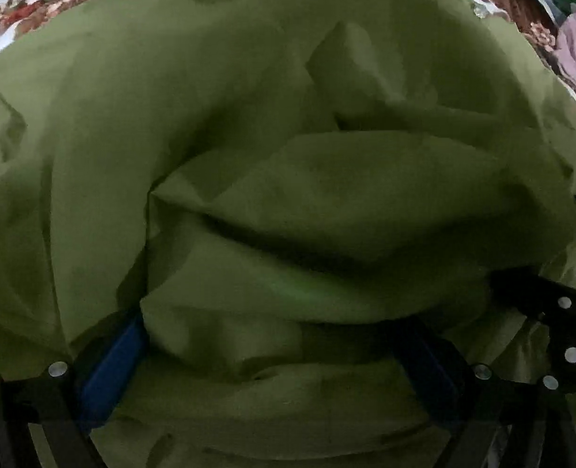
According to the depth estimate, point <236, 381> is 8.5 centimetres from the camera.
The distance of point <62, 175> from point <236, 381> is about 9.4 centimetres.
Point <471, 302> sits 9.4 centimetres from the camera.
